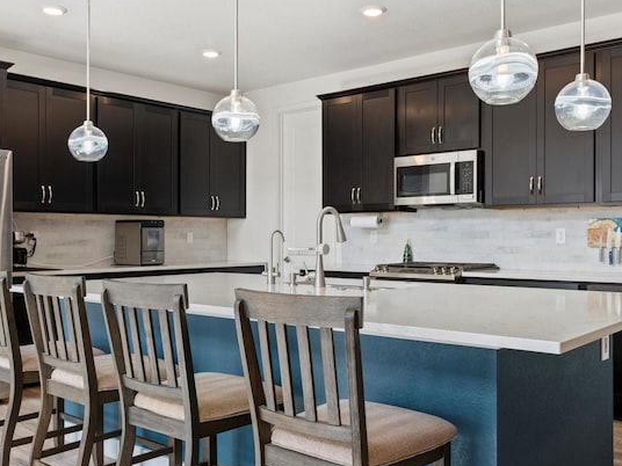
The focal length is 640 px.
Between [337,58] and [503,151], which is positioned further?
[337,58]

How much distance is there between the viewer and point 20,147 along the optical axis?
4.94 m

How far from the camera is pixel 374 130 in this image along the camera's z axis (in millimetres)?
5414

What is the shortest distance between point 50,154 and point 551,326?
4.44 m

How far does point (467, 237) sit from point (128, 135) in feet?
10.1

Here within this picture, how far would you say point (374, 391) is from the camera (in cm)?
224

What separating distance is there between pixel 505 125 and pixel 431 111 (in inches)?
25.4

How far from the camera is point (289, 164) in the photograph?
656 cm

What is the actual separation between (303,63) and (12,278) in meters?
3.02

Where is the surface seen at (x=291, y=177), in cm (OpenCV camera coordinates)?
(-20, -56, 653)

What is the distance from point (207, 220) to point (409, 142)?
2.60 meters

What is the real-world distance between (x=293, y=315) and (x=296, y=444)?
40 centimetres

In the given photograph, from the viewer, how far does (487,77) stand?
2.18m

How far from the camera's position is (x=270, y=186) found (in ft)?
21.8

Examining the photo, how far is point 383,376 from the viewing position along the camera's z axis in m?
2.22

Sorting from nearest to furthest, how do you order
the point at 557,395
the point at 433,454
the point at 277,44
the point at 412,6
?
1. the point at 433,454
2. the point at 557,395
3. the point at 412,6
4. the point at 277,44

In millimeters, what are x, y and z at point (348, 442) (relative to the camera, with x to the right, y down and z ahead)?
(97, 536, 1628)

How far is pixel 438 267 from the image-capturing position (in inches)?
189

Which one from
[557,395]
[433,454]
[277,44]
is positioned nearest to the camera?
[433,454]

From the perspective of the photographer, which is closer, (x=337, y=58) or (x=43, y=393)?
(x=43, y=393)

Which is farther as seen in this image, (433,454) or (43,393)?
(43,393)

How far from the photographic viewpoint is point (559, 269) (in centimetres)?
475

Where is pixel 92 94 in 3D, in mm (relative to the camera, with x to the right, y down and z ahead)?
(-1865, -1181, 5474)
